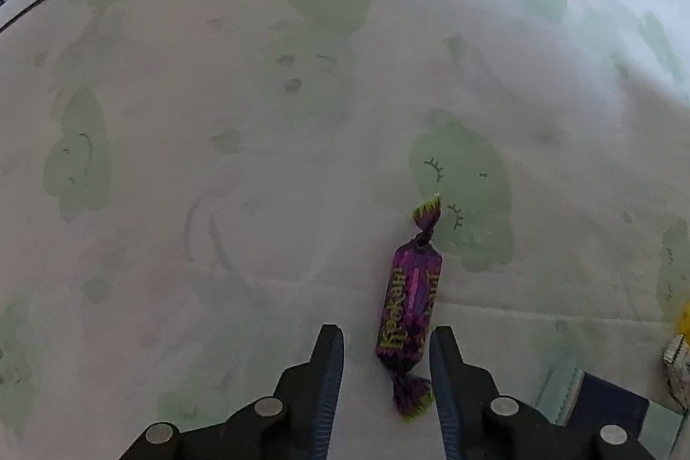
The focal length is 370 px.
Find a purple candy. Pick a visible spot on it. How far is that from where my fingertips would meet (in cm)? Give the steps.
Where the fingertips would meet: pixel (386, 338), depth ≈ 13.1 cm
Purple candy: pixel (411, 303), depth ≈ 13.5 cm
Forward = object depth − fingertip depth = 13.5 − 13.1 = 0.4 cm
Right of the fingertips ≈ 0.9 cm
Down from the fingertips ≈ -1.2 cm
Straight-line distance = √(forward² + right² + down²) = √(0.4² + 0.9² + (-1.2)²) = 1.6 cm
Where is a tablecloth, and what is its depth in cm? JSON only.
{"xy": [209, 105], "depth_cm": 14.0}
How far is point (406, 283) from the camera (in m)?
0.14
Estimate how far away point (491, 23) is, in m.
0.17
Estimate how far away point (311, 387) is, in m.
0.08
